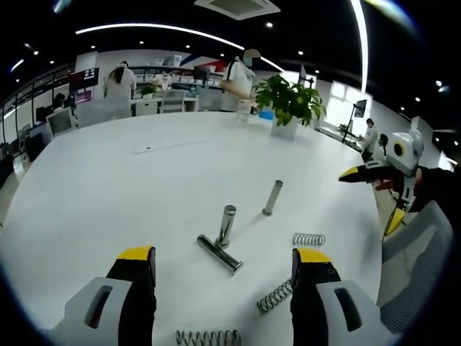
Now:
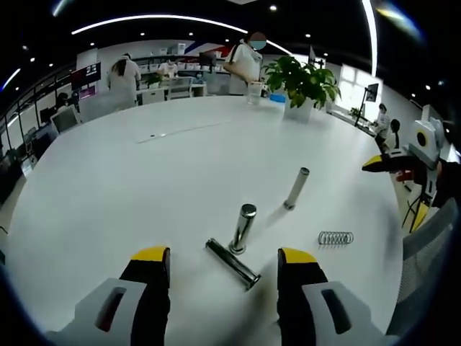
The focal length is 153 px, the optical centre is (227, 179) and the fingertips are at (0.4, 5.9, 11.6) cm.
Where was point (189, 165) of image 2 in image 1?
[180, 176]
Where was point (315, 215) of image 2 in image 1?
[290, 220]
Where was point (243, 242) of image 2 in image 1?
[226, 238]
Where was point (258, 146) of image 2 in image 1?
[243, 161]
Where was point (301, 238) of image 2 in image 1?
[277, 238]
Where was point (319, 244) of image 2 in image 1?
[293, 243]
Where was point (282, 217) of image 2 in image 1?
[261, 221]
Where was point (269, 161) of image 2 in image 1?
[252, 175]
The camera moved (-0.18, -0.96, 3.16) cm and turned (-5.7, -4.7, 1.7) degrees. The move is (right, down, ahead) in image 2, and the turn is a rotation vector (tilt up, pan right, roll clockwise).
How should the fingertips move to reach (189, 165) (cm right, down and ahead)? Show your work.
Match in image 1: (180, 176)
Lens distortion: small
Corrected for the turn = (180, 176) rotated by (5.7, 4.7, -1.7) degrees = (193, 162)
Shift in x = 193 - 189 = 4 px, too small to triangulate
Estimated depth ≈ 24.8 cm
Right of the camera = (x - centre x) × depth / focal length = (189 - 227) × 24.8 / 153 = -6.2 cm
Down from the camera = (y - centre y) × depth / focal length = (165 - 179) × 24.8 / 153 = -2.3 cm
From the fingertips = (right, down, depth) - fingertips = (-6.2, -2.3, 24.8) - (0.4, 5.9, 11.6) = (-6.6, -8.2, 13.2) cm
Between the fingers? no
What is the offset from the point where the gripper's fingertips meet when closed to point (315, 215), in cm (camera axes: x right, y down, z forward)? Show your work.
Match in image 1: (290, 220)
Lens distortion: significant, but it mostly cancels in the depth
Corrected for the turn = (290, 220) rotated by (5.7, 4.7, -1.7) degrees = (305, 203)
Shift in y = 203 - 215 = -12 px
Pixels from centre = 203 - 179 = 24 px
Depth = (focal length × move down - pixels from centre × move ahead) / shift = (153 × (-0.96) - 24 × 3.16) / (-12) = (-146.88 - 75.84) / (-12) = -222.72 / (-12) = 18.6 cm
Right of the camera ≈ 12.4 cm
Down from the camera ≈ 5.1 cm
From the fingertips = (right, down, depth) - fingertips = (12.4, 5.1, 18.6) - (0.4, 5.9, 11.6) = (12.0, -0.8, 7.0) cm
Between the fingers? no
